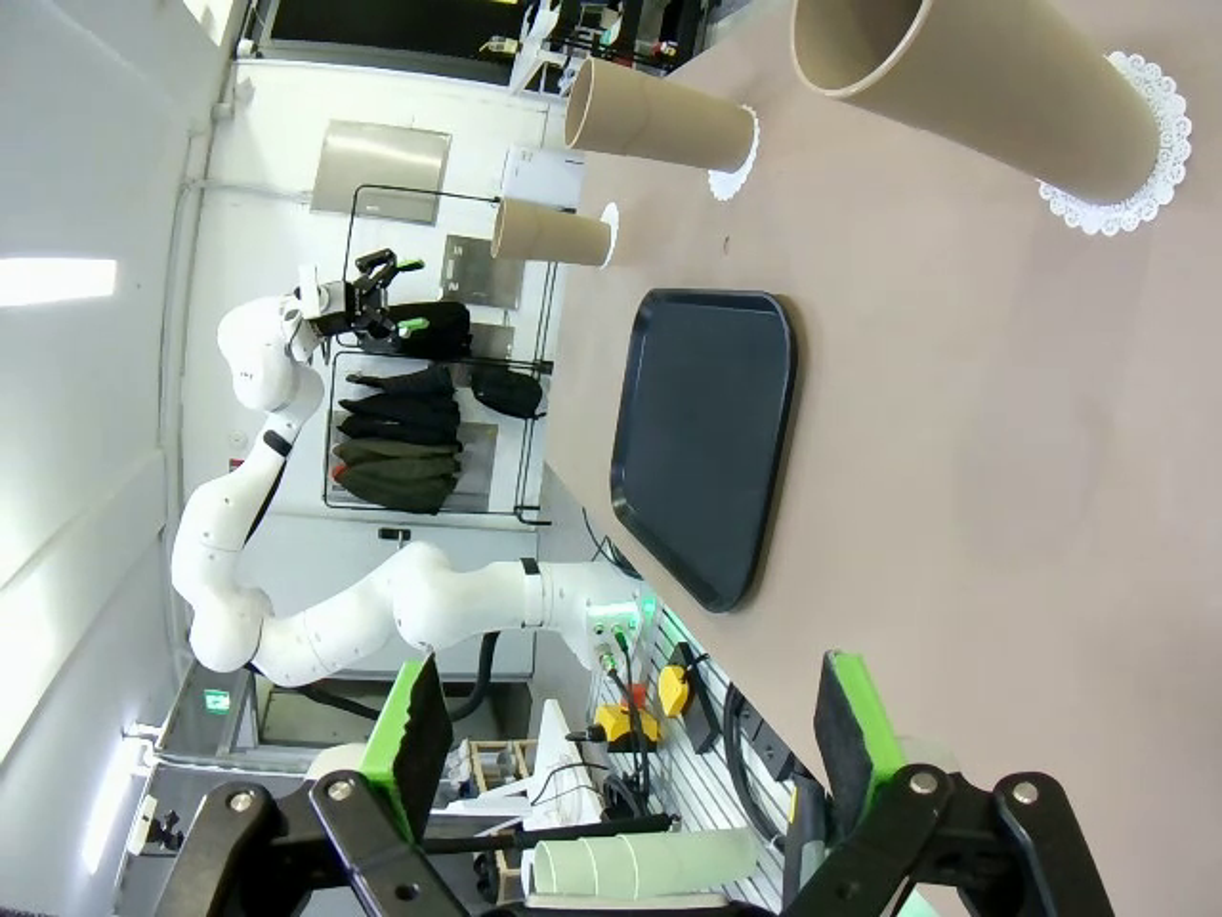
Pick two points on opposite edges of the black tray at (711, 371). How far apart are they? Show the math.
True span ≈ 26.6 cm
Edge pixels: (676, 577), (724, 291)
Apparent span = √((724 − 676)² + (577 − 291)²) = 290 px
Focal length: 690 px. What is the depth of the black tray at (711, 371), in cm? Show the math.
Depth = focal length × true span / apparent span = 690 × 26.6 / 290 = 63.3 cm
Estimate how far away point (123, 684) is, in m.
3.069
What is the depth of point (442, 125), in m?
3.841
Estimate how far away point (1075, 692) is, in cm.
25.4
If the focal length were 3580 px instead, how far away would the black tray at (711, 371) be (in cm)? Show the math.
Depth = focal length × true span / apparent span = 3580 × 26.6 / 290 = 328.4 cm
